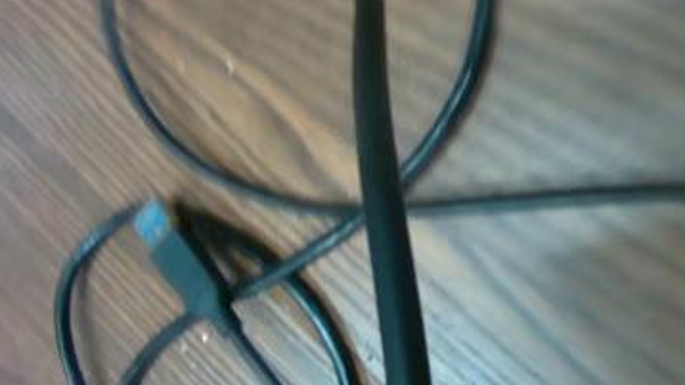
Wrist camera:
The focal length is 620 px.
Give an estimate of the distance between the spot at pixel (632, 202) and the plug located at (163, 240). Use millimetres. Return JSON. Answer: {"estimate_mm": 143}
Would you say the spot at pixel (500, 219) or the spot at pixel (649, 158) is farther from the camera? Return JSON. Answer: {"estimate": "spot at pixel (500, 219)"}
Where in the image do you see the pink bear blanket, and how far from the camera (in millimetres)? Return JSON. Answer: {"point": null, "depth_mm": null}
